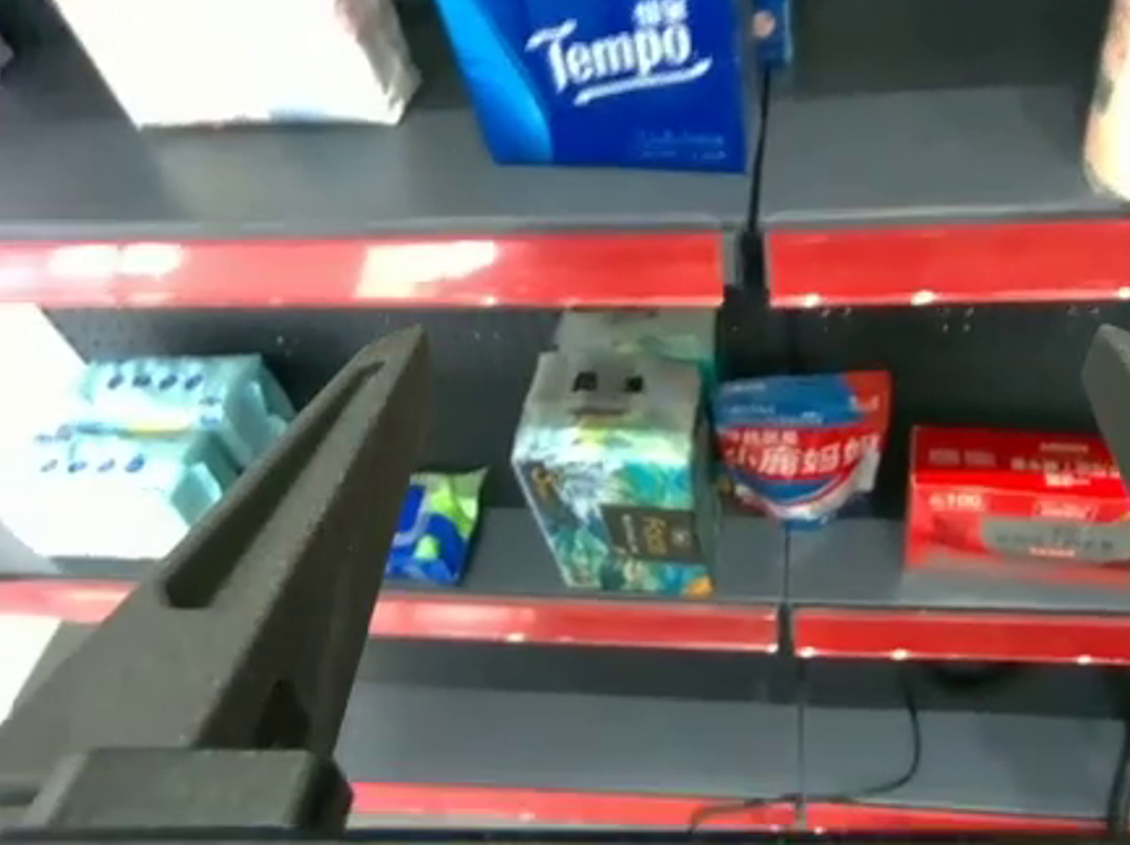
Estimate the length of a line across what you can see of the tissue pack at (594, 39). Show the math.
Actual span ≈ 16.1 cm
Opposite edges: (450, 39), (745, 39)
Apparent span = 745 - 450 = 295 px
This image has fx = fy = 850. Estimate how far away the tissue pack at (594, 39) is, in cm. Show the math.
Distance from the camera = focal length * actual span / apparent span = 850 * 16.1 / 295 = 46.4 cm
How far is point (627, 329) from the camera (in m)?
0.734
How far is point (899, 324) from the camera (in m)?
0.882
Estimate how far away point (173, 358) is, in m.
0.940
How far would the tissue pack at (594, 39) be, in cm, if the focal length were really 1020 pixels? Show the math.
Distance from the camera = focal length * actual span / apparent span = 1020 * 16.1 / 295 = 55.7 cm
